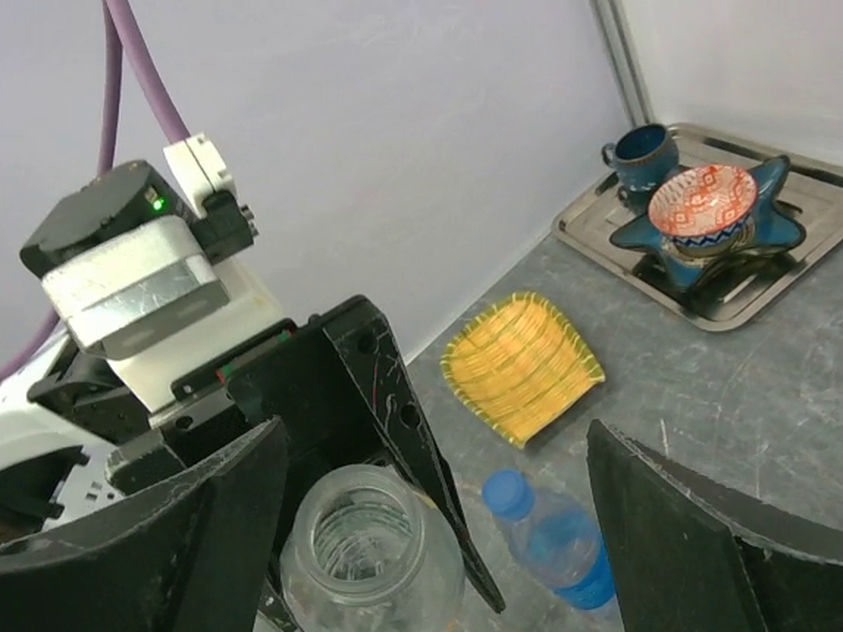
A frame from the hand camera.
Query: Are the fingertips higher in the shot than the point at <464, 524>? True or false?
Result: True.
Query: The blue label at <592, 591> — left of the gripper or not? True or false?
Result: False.
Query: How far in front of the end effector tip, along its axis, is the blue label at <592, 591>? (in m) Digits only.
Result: 0.071
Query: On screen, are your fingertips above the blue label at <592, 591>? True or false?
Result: True.
